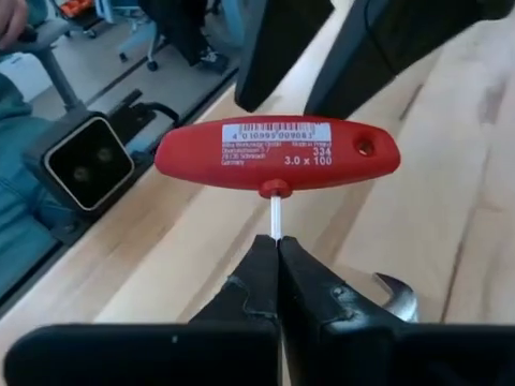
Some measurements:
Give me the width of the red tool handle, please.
2.5 cm
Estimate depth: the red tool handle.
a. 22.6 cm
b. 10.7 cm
b
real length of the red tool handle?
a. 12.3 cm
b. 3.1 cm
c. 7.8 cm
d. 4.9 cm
c
